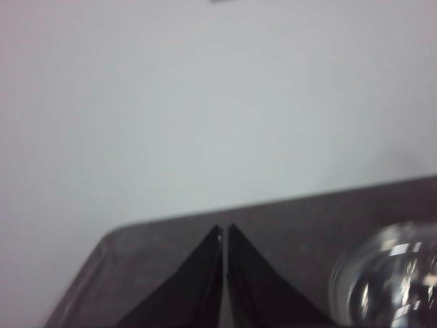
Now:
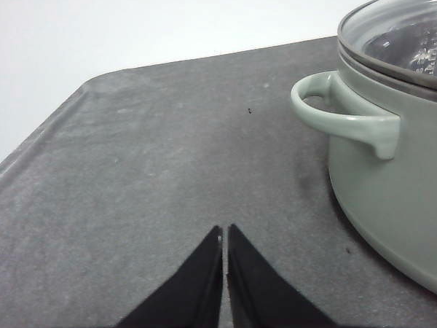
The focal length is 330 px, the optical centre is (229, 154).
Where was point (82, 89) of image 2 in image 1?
[100, 248]
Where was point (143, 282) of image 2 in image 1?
out of view
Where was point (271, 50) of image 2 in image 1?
[270, 209]
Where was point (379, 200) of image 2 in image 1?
out of view
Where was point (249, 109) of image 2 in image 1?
hidden
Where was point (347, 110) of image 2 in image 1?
out of view
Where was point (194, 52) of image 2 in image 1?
[203, 210]
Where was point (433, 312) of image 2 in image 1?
out of view
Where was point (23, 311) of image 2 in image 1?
out of view
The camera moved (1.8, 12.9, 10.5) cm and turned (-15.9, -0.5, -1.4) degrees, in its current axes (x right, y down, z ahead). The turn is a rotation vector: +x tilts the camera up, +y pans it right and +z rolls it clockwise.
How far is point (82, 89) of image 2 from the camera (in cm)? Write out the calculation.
Match in image 1: (100, 248)
Lens distortion: small
Without the rotation = (100, 248) rotated by (15.9, 0.5, 1.4) degrees = (107, 151)
Disparity in y = 151 - 89 = 62 px
Pixels from centre = 151 - 154 = -3 px
Depth = (focal length * move down - pixels from centre * move ahead) / disparity = (330 * 12.9 - (-3) * 10.5) / 62 = (4257 - (-31.5)) / 62 = 4288.5 / 62 = 69.2 cm
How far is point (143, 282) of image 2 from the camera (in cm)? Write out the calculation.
Match in image 1: out of view, so can't triangulate
Estimated depth: about 26.0 cm
